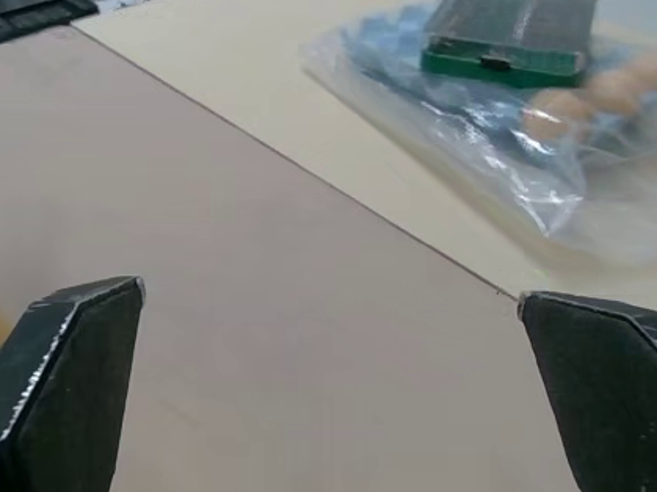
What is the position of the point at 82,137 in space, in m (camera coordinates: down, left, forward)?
(-0.082, 0.186, 0.458)

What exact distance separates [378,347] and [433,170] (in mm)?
163

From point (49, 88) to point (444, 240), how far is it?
0.374m

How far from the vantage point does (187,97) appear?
510mm

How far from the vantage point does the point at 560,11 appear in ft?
1.658

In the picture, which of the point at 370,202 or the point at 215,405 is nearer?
the point at 215,405

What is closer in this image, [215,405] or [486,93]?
[215,405]

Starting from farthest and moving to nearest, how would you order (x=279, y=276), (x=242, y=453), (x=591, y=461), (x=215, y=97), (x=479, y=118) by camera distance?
(x=215, y=97), (x=479, y=118), (x=279, y=276), (x=242, y=453), (x=591, y=461)

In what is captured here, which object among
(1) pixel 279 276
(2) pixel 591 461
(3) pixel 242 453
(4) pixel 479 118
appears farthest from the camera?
(4) pixel 479 118

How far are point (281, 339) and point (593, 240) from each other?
184 mm

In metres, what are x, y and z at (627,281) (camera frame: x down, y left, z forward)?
(0.019, -0.156, 0.333)

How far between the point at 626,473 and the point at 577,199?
11.95 inches

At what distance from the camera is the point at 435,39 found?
0.477 m

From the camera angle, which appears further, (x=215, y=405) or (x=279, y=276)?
(x=279, y=276)

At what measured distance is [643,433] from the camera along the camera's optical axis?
7.3cm

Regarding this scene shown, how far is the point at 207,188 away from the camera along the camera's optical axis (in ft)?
1.332

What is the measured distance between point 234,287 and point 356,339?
0.073 meters

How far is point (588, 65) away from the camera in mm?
471

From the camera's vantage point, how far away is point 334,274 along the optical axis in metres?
0.340

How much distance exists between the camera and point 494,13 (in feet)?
1.667

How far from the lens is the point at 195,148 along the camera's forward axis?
0.447 metres

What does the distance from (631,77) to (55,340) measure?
0.489 m

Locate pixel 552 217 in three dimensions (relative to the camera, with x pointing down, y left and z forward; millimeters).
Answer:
(-16, -122, 346)
